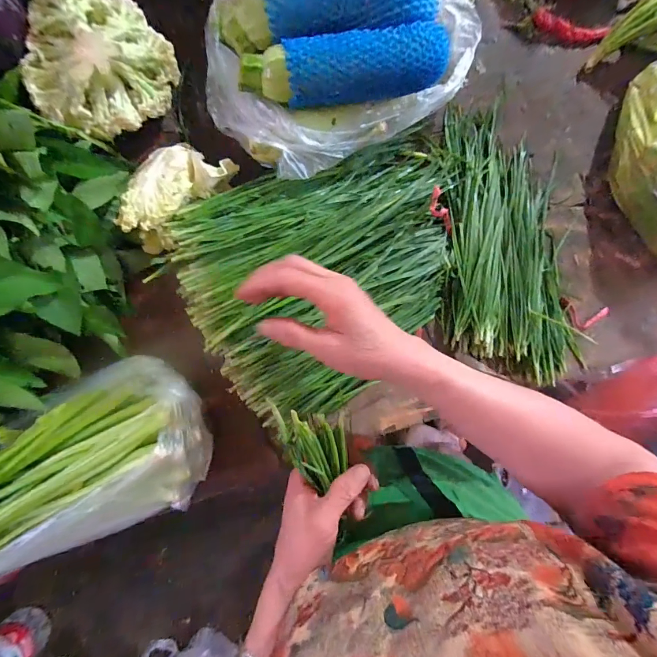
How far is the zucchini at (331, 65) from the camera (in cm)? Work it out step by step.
Opposite edges: (240, 81), (450, 52)
Actual size ≈ 22.1 cm
Size in pixels = √((450 - 240)² + (81 - 52)²) = 212 px
Focal length ≈ 350 px
Distance = focal length × actual size / size in pixels = 350 × 22.1 / 212 = 36.5 cm
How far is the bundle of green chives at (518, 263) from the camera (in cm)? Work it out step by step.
Opposite edges: (456, 106), (515, 379)
Actual size ≈ 35.3 cm
Size in pixels = √((515 - 456)² + (379 - 106)²) = 279 px
Distance = focal length × actual size / size in pixels = 350 × 35.3 / 279 = 44.3 cm
